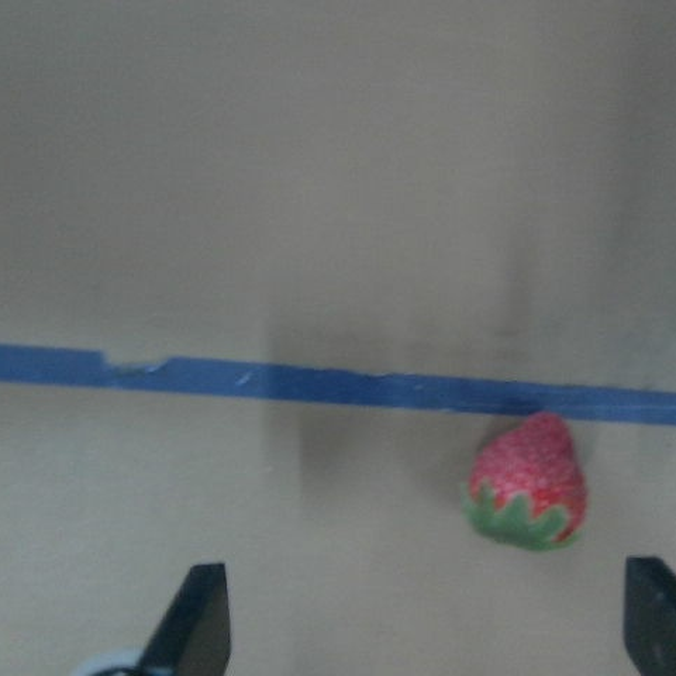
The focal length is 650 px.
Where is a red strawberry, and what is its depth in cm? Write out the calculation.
Pixel: (526, 496)
Endpoints: (504, 434), (541, 549)
Apparent size = sqrt((541 - 504)^2 + (549 - 434)^2) = 121 px
True size ≈ 2.9 cm
Depth = focal length * true size / apparent size = 650 * 2.9 / 121 = 15.6 cm
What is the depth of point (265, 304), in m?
0.17
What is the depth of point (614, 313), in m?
0.18
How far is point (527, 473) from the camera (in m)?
0.16
